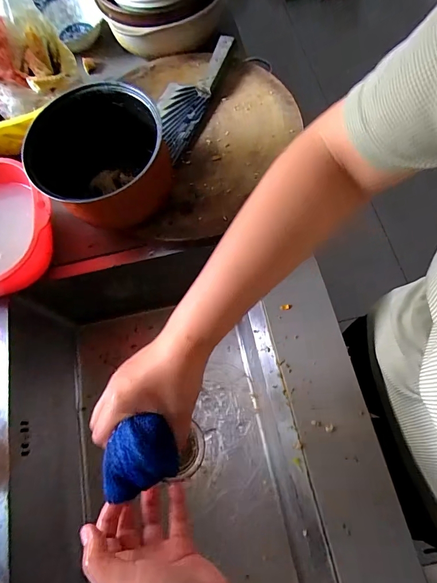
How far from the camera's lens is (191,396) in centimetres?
30.7

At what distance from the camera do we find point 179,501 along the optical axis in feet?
1.071

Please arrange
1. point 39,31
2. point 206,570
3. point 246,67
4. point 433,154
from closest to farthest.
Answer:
point 433,154
point 206,570
point 39,31
point 246,67

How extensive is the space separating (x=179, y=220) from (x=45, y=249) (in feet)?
0.615

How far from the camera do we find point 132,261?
1.765ft

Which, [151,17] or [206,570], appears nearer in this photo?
[206,570]

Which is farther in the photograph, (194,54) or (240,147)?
(194,54)

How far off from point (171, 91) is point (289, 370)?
477mm

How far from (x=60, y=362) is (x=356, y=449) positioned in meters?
0.529

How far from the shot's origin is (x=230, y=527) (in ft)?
1.870

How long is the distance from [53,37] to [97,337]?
50.8 cm

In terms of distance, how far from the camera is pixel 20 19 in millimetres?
524

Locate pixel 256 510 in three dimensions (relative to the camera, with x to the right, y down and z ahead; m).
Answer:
(0.061, 0.359, 0.577)

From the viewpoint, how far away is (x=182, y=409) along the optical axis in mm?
306

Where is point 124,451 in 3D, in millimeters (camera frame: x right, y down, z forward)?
(-73, 125, 276)

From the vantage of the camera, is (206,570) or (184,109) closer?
(206,570)

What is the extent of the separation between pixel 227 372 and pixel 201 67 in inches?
21.14

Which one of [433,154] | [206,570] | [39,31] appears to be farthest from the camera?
[39,31]

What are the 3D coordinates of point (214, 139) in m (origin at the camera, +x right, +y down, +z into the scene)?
(-0.006, -0.240, 0.556)

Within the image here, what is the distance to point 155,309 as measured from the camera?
71.2cm

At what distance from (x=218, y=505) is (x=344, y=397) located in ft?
0.986

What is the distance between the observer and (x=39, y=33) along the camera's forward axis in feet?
1.729

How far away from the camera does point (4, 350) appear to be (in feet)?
1.701
